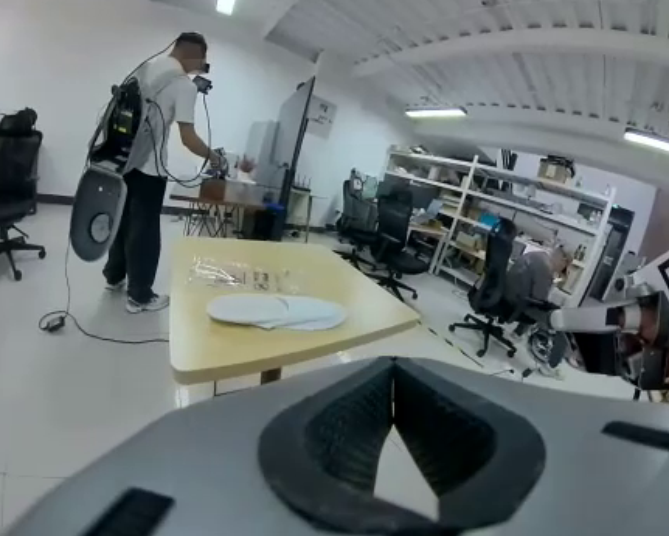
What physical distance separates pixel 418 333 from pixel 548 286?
3.792 ft

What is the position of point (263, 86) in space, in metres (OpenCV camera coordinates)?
(-1.139, -2.516, 2.814)

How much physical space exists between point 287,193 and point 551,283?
8.134 ft

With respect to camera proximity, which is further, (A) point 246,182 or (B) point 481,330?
(A) point 246,182

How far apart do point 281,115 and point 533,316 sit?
3203mm

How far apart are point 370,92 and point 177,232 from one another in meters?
3.692

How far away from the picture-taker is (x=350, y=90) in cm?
327.9

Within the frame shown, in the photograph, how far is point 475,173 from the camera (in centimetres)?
309.0

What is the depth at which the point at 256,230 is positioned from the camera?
9.195 ft

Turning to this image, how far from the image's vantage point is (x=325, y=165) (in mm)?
3667

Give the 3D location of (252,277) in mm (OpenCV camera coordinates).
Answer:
(-230, 27, 665)

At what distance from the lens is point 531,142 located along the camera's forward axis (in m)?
2.413

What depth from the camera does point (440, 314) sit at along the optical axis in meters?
2.270

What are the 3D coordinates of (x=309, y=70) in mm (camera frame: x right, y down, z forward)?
(-535, -3001, 2971)

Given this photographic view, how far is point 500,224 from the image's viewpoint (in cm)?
159.1

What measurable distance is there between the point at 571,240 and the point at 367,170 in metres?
3.594

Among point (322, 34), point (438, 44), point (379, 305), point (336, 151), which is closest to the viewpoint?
point (379, 305)

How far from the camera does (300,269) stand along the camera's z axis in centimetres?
78.9

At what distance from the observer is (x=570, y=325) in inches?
6.59

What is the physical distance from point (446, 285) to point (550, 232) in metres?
1.718

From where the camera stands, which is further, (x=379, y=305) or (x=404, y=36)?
(x=404, y=36)

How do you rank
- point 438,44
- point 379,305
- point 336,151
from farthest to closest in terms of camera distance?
point 336,151
point 438,44
point 379,305

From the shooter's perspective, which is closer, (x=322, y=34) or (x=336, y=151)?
(x=322, y=34)
